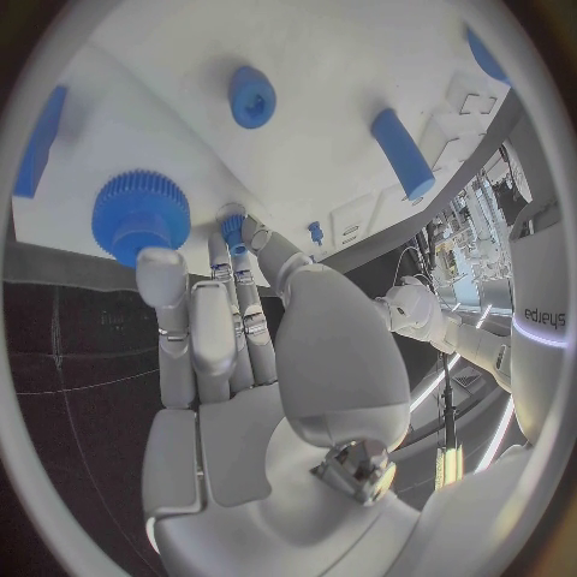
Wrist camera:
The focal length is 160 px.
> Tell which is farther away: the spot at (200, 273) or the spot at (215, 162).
the spot at (200, 273)
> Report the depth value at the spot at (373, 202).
16.2 cm
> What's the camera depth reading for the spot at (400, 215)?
22.6 cm
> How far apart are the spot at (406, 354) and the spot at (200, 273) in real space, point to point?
152.3 cm
